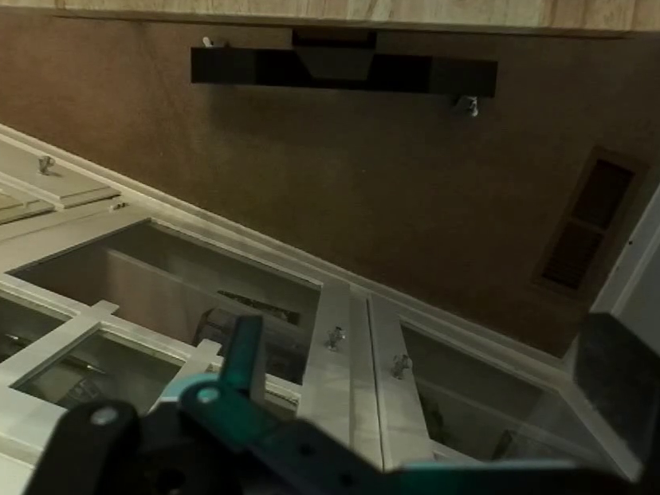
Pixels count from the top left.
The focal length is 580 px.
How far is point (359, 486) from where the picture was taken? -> Depth: 0.083 meters.
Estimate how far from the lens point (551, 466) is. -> Roughly 0.098 meters.
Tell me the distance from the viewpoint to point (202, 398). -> Depth: 0.112 meters.
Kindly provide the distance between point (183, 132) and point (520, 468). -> Roughly 1.338 meters in a straight line.
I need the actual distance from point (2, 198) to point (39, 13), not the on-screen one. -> About 0.507 meters apart.
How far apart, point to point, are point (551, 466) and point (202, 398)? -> About 0.064 meters, straight-line.
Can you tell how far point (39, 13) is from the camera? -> The camera is 0.461 meters from point (39, 13).
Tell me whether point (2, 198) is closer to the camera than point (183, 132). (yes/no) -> Yes.
